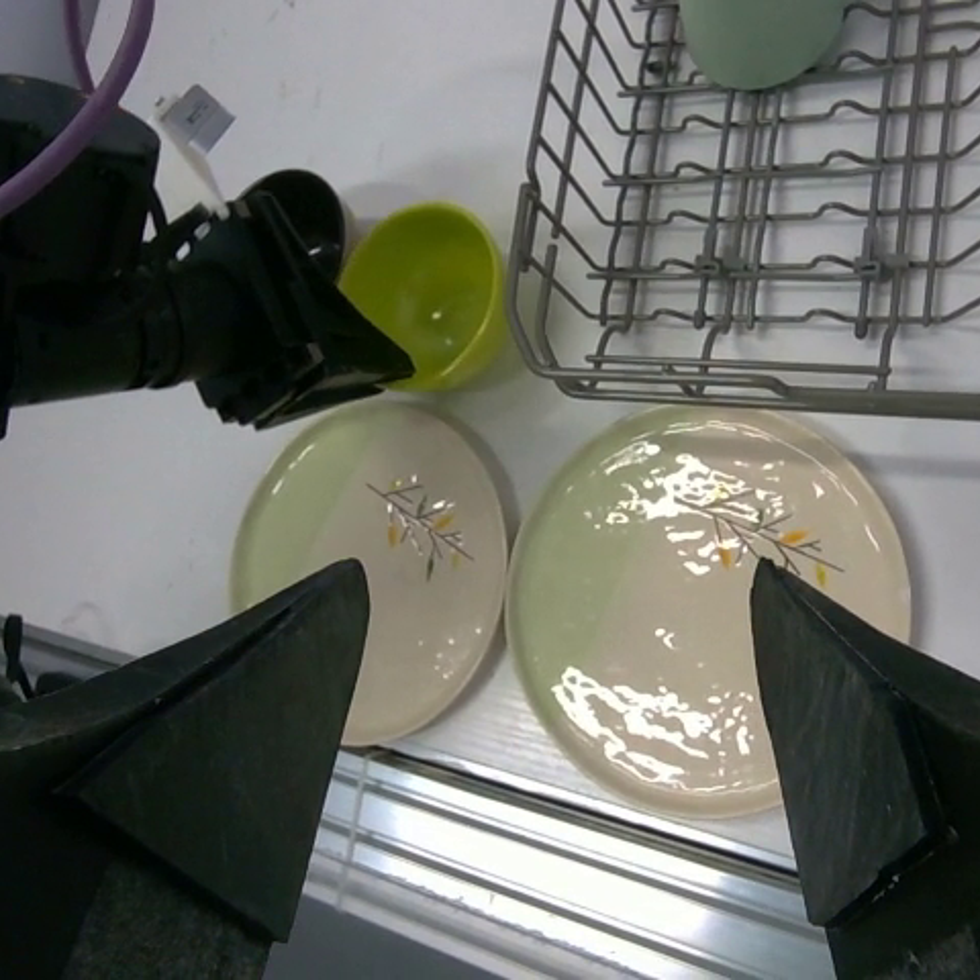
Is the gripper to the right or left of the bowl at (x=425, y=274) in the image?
Right.
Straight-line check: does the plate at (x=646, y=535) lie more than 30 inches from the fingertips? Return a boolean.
False
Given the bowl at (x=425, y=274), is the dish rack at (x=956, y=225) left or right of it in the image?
Right.
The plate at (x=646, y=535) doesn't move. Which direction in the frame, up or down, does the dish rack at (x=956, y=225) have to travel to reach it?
Down.
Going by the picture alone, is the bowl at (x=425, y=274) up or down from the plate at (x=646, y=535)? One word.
Up.
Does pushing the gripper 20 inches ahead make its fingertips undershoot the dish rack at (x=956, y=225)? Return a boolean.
False
